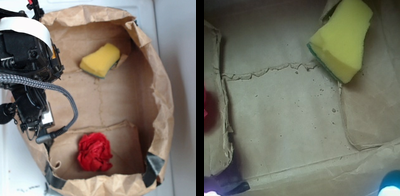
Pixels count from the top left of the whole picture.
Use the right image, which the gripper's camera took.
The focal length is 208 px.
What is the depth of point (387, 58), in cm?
19.2
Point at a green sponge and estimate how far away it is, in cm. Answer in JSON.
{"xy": [342, 35], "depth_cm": 16.0}
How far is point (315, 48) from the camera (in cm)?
16.7
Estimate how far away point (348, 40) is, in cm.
16.0
